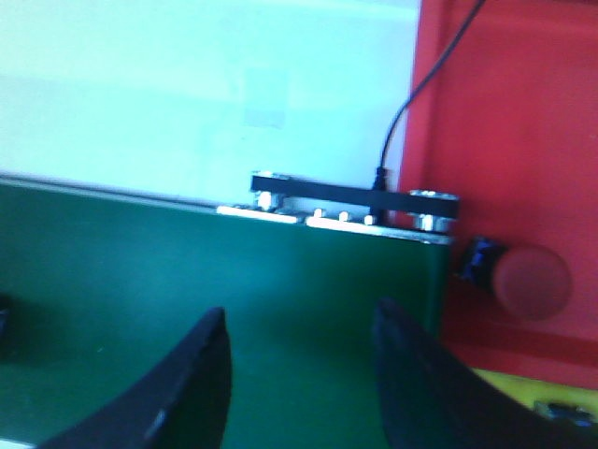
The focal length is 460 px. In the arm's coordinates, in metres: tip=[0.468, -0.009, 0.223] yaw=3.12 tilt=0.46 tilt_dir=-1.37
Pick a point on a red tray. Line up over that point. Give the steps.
Red tray: at (503, 128)
Going straight down, the gripper lands at: (328, 292)
Error right in the image ≈ 0.116 m
Error up in the image ≈ 0.101 m
Image right, in the arm's axes = (cos(yaw), sin(yaw)) = (cos(3.12), sin(3.12)) = (-1.000, 0.022)
Image up, in the arm's axes = (-sin(yaw), cos(yaw)) = (-0.022, -1.000)
Move = error right · image right + error up · image up = 0.116 · (-1.000, 0.022) + 0.101 · (-0.022, -1.000) = (-0.118, -0.098) m
Goal = tip + move = (0.468, -0.009) + (-0.118, -0.098) = (0.350, -0.107) m
Distance to move = √((-0.118)² + (-0.098)²) = 0.153 m
Lined up before moving (within 0.02 m)? 0.153 ≥ 0.02, so no
